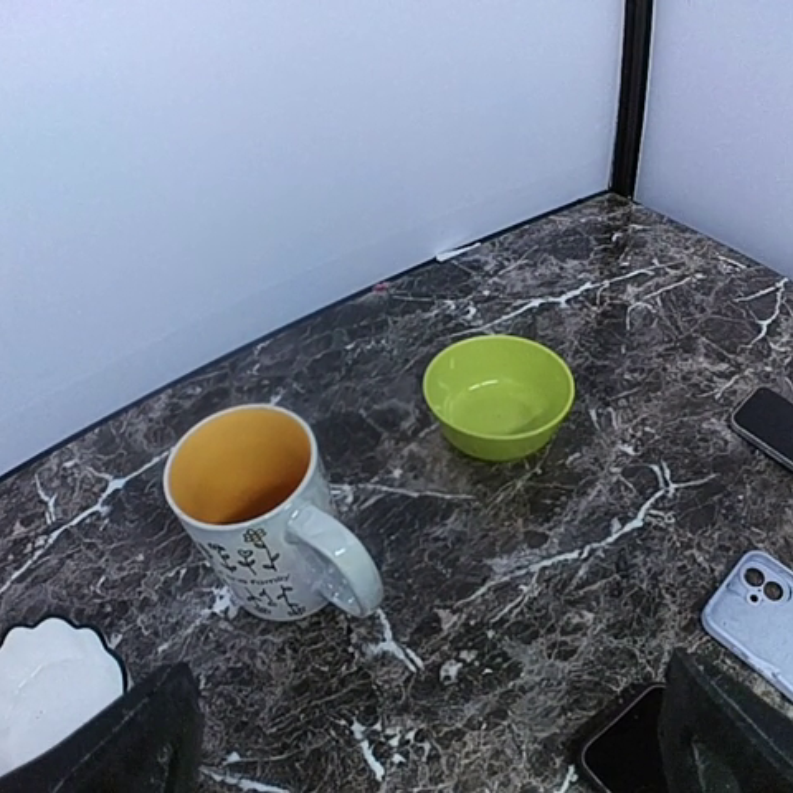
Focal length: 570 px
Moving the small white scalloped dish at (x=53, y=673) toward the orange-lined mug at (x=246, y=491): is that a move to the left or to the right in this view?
Right

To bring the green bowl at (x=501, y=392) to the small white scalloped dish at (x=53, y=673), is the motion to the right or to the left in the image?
Left

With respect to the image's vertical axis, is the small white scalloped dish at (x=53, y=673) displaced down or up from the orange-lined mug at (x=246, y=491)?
Down

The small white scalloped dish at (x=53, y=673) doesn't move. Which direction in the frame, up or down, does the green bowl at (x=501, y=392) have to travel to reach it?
Down

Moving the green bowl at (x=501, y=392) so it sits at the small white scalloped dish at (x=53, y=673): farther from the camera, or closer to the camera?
Closer

